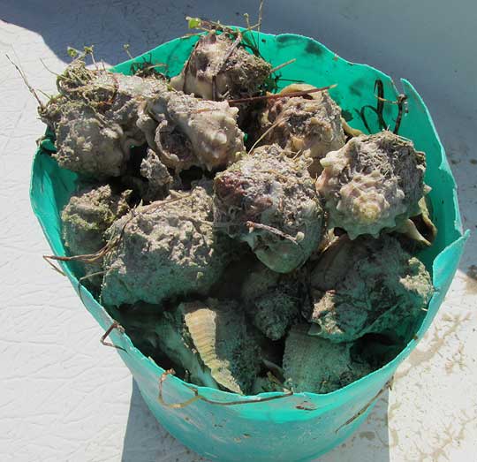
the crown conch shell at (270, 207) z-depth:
20.6 inches.
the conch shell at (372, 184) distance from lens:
20.8 inches.
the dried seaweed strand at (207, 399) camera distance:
20.2 inches.
